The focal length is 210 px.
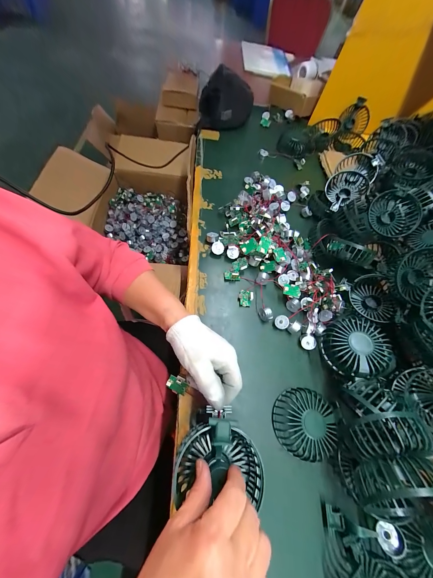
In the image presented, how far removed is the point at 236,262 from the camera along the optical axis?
396 millimetres

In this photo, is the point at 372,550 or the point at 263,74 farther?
the point at 263,74

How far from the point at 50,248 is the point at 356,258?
449 millimetres

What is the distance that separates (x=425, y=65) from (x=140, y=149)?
34.24 inches

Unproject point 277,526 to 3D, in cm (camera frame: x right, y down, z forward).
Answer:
(7.8, 30.4, 26.7)

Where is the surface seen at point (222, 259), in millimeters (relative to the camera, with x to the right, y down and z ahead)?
(12, -58, 409)

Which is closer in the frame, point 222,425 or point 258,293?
point 222,425

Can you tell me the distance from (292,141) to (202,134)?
0.259 metres

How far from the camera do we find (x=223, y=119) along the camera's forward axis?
61.7 centimetres

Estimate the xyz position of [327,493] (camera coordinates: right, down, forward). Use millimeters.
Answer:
(144, 265, 271)

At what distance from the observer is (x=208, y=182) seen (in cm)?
53.3

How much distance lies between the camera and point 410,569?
0.228 m

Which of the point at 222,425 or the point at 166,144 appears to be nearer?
the point at 222,425

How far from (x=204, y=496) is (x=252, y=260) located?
330 mm

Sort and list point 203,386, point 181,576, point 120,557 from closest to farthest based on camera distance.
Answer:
point 181,576
point 203,386
point 120,557

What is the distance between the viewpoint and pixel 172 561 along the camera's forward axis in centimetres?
13.9

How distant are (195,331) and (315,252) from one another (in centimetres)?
30.1

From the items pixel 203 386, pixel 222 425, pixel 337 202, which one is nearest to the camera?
pixel 222 425

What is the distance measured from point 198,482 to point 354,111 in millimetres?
965

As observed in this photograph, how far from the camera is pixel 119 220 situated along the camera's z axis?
0.647 m

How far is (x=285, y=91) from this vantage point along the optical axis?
70.4 cm

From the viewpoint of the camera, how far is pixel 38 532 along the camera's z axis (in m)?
0.160

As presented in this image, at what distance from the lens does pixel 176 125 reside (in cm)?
100.5
